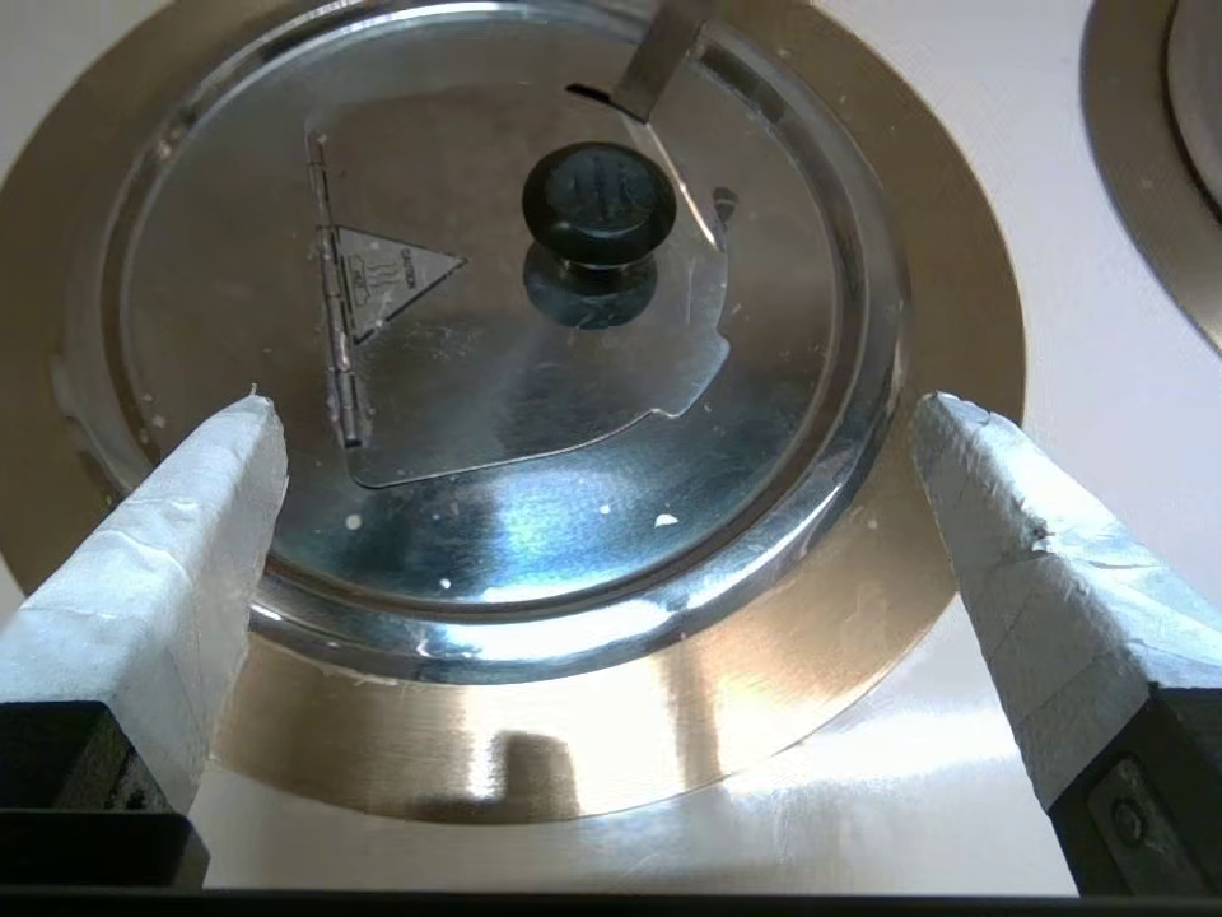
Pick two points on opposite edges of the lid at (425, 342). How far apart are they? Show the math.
Actual span ≈ 23.5 cm
Endpoints: (64, 342), (898, 342)
Span in pixels = 898 − 64 = 834 px
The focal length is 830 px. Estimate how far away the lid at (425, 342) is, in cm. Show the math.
Depth = focal length × actual span / span in pixels = 830 × 23.5 / 834 = 23.4 cm
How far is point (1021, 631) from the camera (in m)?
0.094
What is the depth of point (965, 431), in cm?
10.8
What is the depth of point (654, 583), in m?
0.204
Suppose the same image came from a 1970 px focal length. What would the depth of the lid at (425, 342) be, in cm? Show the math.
Depth = focal length × actual span / span in pixels = 1970 × 23.5 / 834 = 55.5 cm
